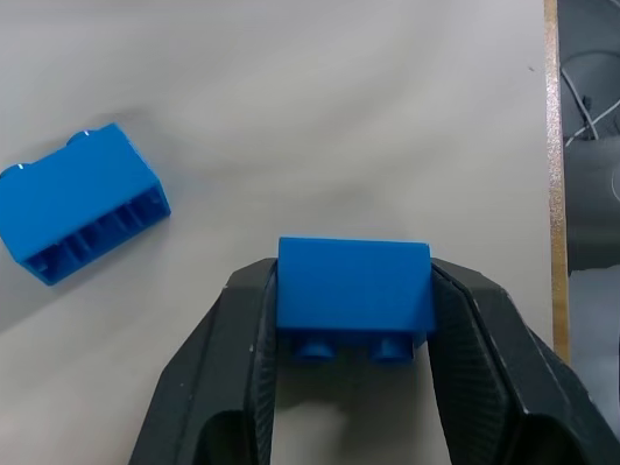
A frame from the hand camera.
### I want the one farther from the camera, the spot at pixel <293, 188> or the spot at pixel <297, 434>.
spot at pixel <293, 188>

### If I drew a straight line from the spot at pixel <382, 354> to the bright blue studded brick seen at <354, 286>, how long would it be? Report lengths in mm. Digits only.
15

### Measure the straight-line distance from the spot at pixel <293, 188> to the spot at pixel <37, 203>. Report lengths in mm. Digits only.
58

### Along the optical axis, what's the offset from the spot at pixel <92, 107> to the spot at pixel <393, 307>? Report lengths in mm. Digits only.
-38

